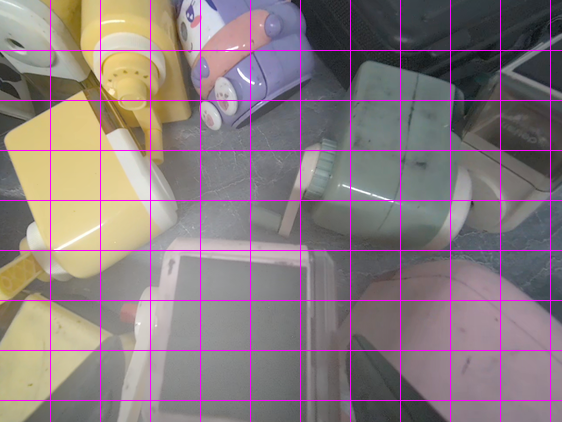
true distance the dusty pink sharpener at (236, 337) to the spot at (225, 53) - 12.9cm
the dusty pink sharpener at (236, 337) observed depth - 9.0cm
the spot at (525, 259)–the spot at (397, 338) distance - 14.5cm
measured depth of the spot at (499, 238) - 21.2cm
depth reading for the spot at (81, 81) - 16.7cm
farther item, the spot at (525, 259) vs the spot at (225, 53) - the spot at (525, 259)
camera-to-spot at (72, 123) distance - 13.9cm
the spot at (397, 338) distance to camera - 11.5cm
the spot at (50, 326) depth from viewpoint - 11.6cm
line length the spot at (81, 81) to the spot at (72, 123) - 4.7cm
